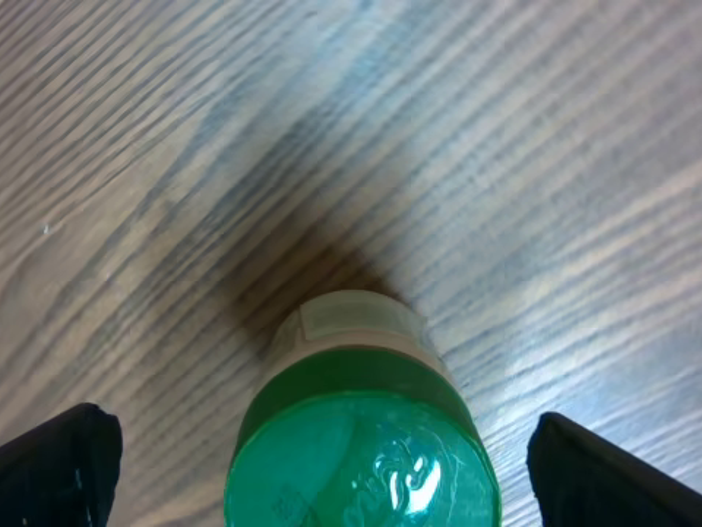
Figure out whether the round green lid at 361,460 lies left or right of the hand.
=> right
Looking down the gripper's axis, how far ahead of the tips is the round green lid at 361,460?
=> 0.008 meters
